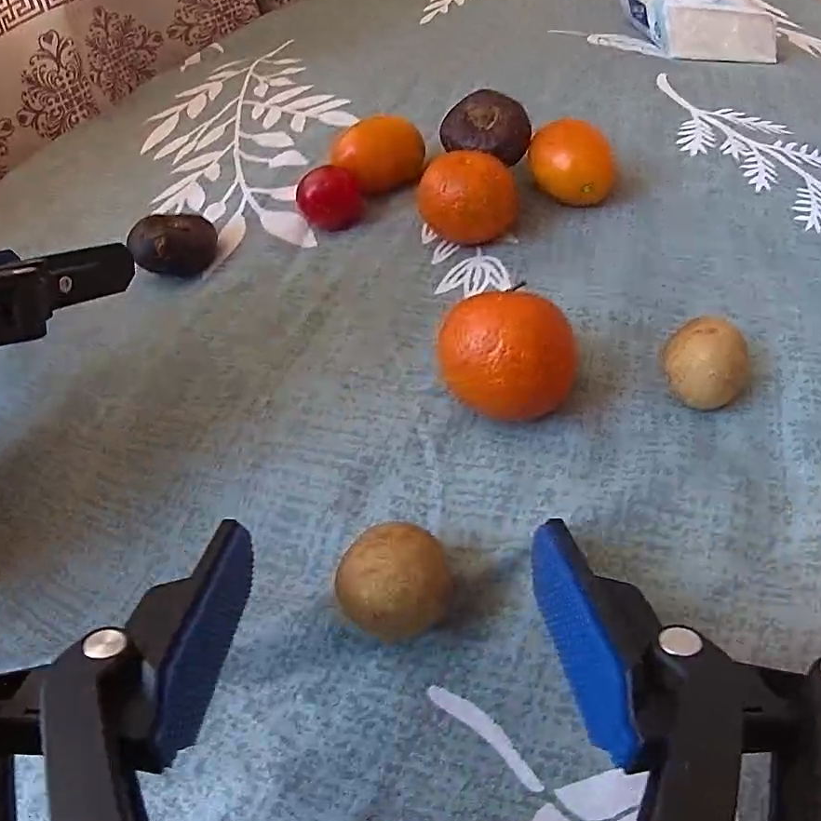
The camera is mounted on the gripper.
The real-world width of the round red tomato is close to 3 cm.
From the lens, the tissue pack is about 29 cm away.
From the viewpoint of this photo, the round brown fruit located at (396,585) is 11 cm away.
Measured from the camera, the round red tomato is 24 cm away.
